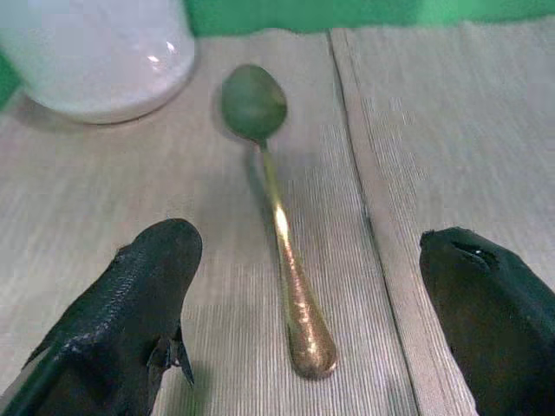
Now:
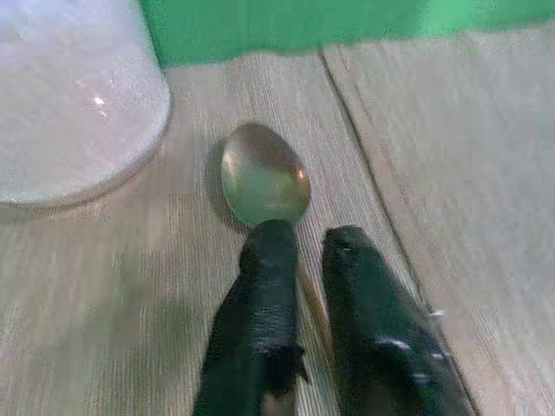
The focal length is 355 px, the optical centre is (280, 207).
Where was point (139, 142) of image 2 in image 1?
[164, 71]
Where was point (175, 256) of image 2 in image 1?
[180, 163]
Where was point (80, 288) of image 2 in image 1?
[107, 175]
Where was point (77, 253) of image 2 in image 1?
[110, 153]
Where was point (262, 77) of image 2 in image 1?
[275, 48]
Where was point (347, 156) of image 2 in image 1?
[331, 109]
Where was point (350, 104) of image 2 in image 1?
[344, 72]
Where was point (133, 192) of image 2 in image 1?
[158, 118]
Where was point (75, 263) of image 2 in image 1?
[108, 159]
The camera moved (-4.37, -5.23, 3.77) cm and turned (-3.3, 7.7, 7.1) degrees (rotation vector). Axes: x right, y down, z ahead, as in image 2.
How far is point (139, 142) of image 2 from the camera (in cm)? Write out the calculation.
Same point in image 1: (164, 71)
Lens distortion: small
With the camera's turn undone = (164, 71) rotated by (3.3, -7.7, -7.1) degrees = (86, 58)
Disparity in y = 58 − 142 = -84 px
Pixels from centre = 58 − 207 = -149 px
Depth = (focal length × move down − pixels from centre × move ahead) ÷ disparity = (355 × (-5.23) − (-149) × 3.77) ÷ (-84) = (-1856.65 − (-561.73)) ÷ (-84) = -1294.92 ÷ (-84) = 15.4 cm
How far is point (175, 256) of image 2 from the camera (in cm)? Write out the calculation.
Same point in image 1: (180, 163)
Lens distortion: small
With the camera's turn undone = (180, 163) rotated by (3.3, -7.7, -7.1) degrees = (119, 156)
Disparity in y = 156 − 256 = -100 px
Pixels from centre = 156 − 207 = -51 px
Depth = (focal length × move down − pixels from centre × move ahead) ÷ disparity = (355 × (-5.23) − (-51) × 3.77) ÷ (-100) = (-1856.65 − (-192.27)) ÷ (-100) = -1664.38 ÷ (-100) = 16.6 cm
